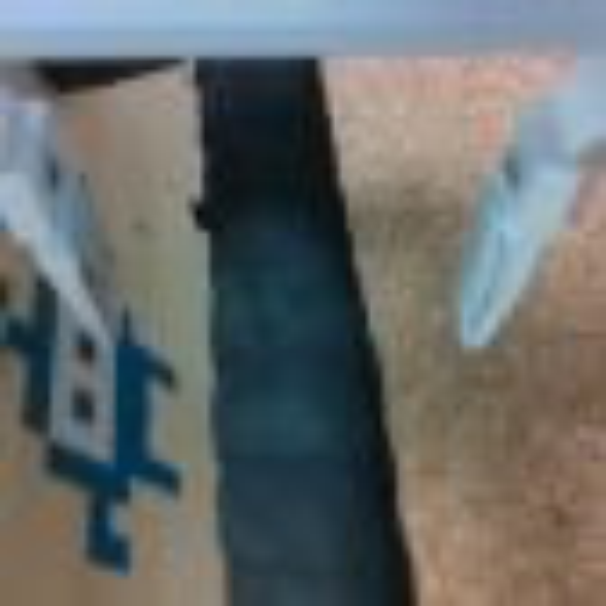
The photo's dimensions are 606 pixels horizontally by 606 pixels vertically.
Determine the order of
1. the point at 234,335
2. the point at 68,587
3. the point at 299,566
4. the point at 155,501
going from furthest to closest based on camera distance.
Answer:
the point at 155,501 → the point at 68,587 → the point at 234,335 → the point at 299,566

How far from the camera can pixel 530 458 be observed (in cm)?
25.5

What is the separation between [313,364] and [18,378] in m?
0.079

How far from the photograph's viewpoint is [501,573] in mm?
243

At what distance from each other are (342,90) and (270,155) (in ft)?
0.712

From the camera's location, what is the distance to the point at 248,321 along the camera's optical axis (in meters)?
0.134

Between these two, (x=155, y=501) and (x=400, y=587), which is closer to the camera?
(x=400, y=587)

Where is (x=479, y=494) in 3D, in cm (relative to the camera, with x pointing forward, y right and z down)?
(25.5, 5.7, 6.4)

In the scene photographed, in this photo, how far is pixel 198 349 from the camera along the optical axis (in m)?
0.255

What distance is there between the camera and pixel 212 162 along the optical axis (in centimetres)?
15.8

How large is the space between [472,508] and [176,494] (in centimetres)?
10.0

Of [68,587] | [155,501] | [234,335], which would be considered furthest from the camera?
[155,501]

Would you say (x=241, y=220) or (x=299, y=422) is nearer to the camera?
(x=299, y=422)

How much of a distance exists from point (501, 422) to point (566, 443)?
0.87 inches

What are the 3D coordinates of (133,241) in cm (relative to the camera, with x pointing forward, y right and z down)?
(23.7, -5.5, -1.9)

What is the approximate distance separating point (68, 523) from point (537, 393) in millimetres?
162

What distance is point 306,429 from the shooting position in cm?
12.1

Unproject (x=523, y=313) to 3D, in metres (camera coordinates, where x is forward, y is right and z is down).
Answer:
(0.278, 0.078, 0.004)

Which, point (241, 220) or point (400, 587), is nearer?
point (400, 587)

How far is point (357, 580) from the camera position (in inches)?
4.32

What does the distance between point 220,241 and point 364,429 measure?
48 millimetres

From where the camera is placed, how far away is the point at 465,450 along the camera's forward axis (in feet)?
0.864

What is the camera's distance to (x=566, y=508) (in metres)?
0.244
